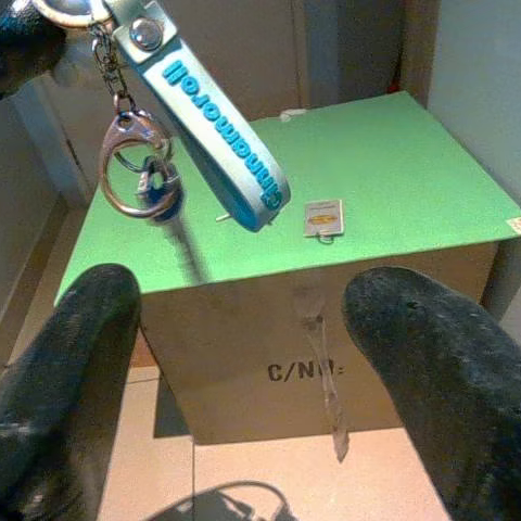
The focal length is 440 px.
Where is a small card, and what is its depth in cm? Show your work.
Position in the image: (322, 214)
Opposite edges: (305, 218), (342, 218)
Span in pixels = 342 - 305 = 37 px
Physical span: about 4.8 cm
Distance from the camera = focal length * physical span / span in pixels = 440 * 4.8 / 37 = 57.1 cm
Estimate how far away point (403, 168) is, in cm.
64.0
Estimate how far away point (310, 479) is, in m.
0.80
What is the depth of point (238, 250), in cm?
58.9
